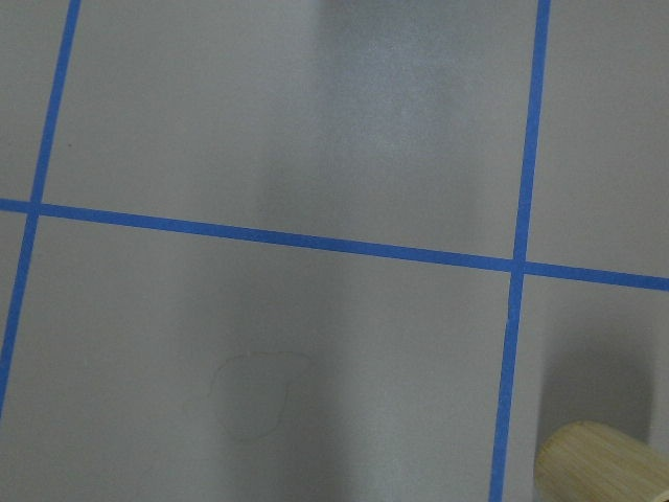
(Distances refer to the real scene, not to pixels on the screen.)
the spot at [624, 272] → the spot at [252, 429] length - 31.3 cm
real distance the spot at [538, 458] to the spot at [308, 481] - 17.4 cm
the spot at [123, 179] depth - 40.1 cm
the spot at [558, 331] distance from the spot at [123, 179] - 36.9 cm
